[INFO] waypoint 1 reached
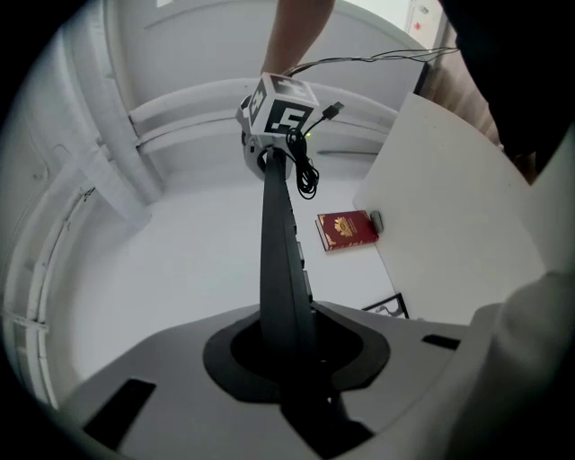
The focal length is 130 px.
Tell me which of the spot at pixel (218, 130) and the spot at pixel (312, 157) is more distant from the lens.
The spot at pixel (312, 157)
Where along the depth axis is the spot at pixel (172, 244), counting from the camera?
57.1 centimeters
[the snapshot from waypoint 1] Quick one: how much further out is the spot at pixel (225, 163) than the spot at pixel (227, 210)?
24.1 centimeters
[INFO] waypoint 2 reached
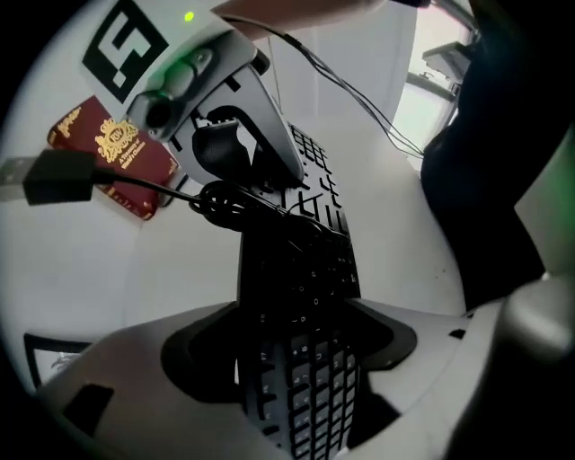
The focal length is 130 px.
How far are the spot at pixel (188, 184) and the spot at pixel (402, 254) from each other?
41.3 centimeters
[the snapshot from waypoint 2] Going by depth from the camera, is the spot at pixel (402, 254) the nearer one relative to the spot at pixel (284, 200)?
No
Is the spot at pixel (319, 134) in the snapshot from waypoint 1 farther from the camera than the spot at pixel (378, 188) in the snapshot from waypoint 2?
Yes
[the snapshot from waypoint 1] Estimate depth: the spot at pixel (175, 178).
84.2 centimeters
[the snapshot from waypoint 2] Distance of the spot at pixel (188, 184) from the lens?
25.4 centimeters
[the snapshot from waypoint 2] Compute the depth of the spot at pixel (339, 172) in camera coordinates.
21.4 centimeters
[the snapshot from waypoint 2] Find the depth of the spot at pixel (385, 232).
16.3 centimeters
